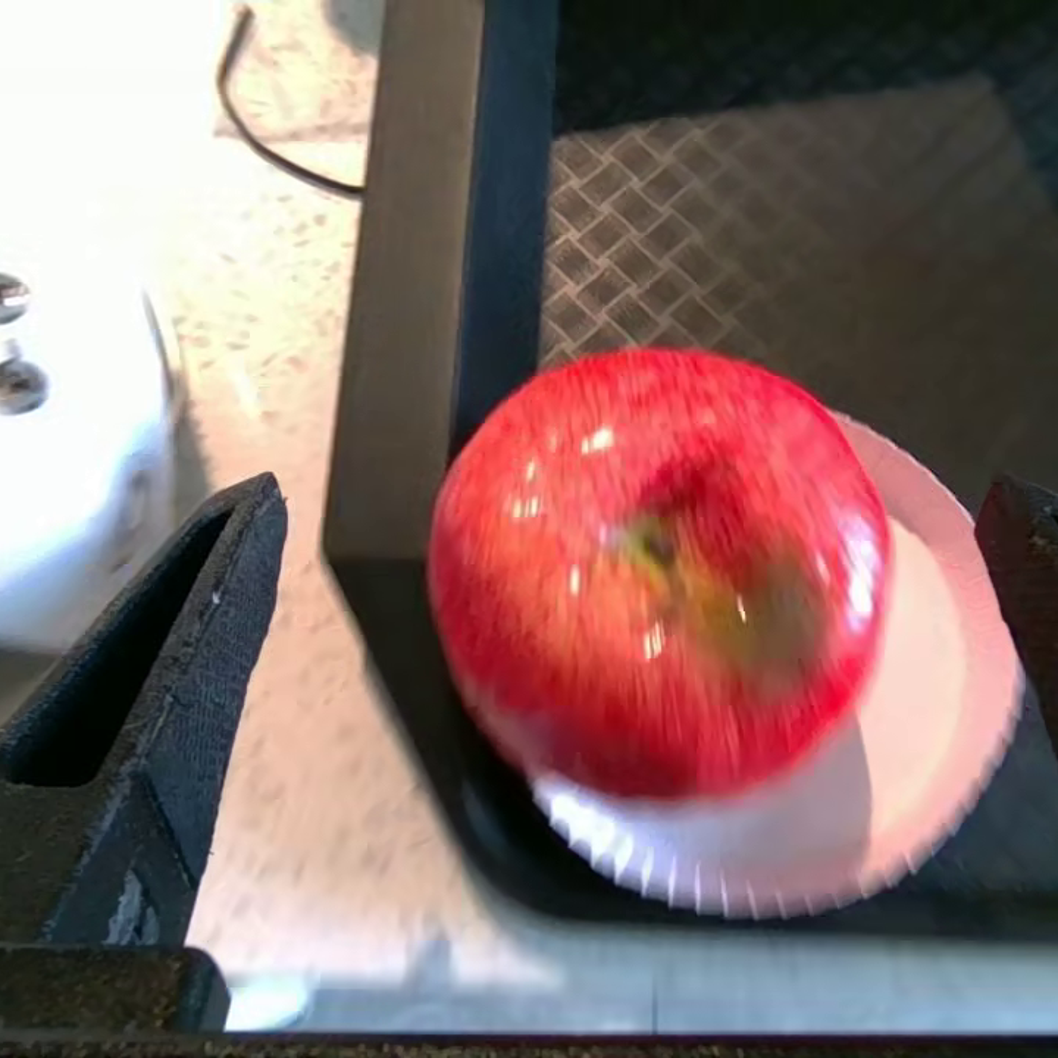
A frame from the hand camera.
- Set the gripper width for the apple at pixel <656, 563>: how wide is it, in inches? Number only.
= 2.9
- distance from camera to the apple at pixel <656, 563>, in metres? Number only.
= 0.144
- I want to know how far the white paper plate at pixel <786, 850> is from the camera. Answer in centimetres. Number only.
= 18.0
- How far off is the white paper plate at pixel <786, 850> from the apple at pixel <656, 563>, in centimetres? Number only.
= 7.3
